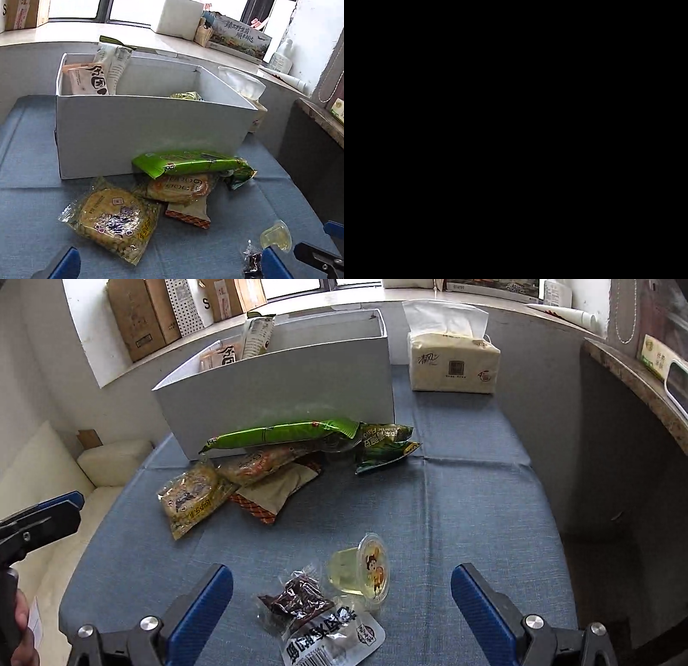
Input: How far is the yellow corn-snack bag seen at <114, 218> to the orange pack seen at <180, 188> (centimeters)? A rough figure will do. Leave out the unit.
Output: 8
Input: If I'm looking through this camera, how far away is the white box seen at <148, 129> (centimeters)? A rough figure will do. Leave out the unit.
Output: 27
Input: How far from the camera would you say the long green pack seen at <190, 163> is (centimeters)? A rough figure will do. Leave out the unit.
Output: 25
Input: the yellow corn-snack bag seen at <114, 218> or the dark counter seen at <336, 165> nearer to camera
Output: yellow corn-snack bag
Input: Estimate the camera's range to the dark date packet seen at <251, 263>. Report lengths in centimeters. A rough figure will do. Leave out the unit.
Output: 22
